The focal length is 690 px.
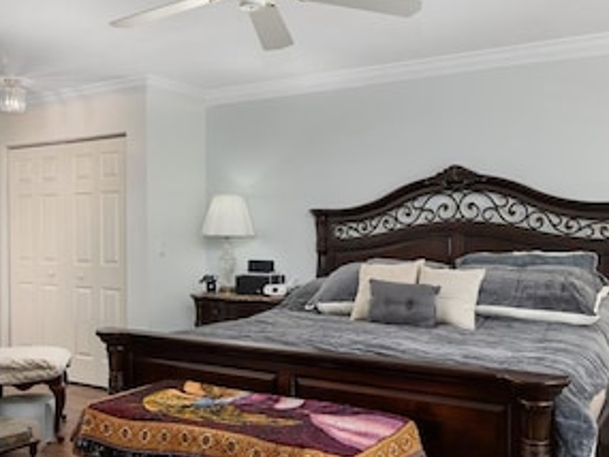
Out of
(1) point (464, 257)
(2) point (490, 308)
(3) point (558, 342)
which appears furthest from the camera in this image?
(1) point (464, 257)

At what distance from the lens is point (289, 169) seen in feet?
17.8

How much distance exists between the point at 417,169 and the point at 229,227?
1492 mm

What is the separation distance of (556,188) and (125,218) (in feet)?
10.4

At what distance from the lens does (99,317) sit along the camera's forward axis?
553 centimetres

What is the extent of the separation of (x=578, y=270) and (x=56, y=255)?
4106 mm

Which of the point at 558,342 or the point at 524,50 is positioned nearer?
the point at 558,342

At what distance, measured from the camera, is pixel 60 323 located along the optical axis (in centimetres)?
575

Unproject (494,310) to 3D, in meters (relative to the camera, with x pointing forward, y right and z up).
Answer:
(3.72, 1.01, -0.44)

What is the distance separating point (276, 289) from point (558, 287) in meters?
2.11

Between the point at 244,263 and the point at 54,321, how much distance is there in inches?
68.0

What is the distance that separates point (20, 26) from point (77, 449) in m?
2.55

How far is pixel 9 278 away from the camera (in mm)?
6068

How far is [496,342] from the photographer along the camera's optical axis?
3071 millimetres

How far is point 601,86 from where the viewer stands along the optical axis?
14.3ft

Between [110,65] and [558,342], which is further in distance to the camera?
[110,65]

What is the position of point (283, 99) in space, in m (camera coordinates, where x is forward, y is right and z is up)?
(5.47, -0.18, 1.03)

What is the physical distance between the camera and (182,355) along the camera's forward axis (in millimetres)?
3031

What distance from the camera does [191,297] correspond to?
18.3 feet

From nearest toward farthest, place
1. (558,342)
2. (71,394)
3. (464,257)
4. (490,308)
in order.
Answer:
(558,342)
(490,308)
(464,257)
(71,394)

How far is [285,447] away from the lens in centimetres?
207

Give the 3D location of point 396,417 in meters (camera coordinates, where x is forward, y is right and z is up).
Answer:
(2.40, 0.31, -0.65)

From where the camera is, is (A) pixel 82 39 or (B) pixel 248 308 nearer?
(A) pixel 82 39
